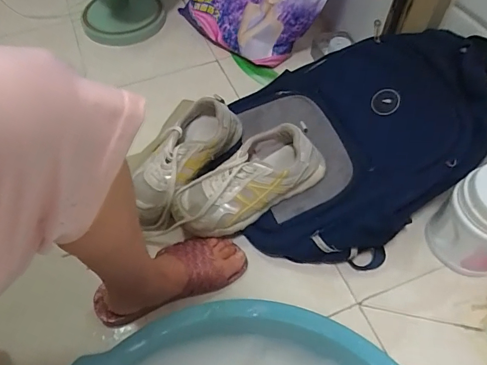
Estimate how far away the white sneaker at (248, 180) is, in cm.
63.5
